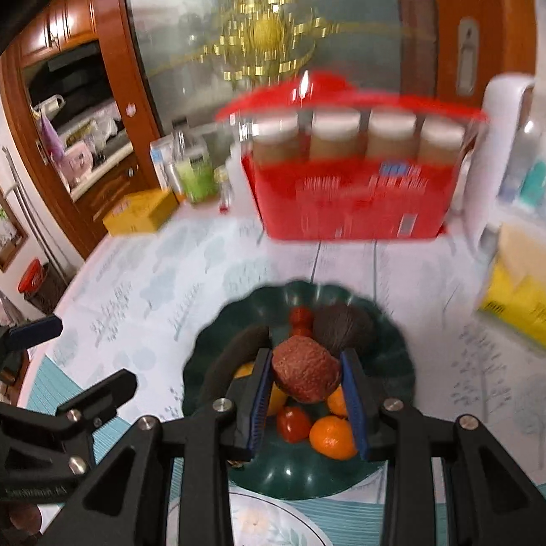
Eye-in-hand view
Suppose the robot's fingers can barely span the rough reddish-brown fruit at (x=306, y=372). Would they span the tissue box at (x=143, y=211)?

no

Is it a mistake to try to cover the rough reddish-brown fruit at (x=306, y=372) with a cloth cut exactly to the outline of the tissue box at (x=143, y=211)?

no

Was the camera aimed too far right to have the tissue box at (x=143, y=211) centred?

yes

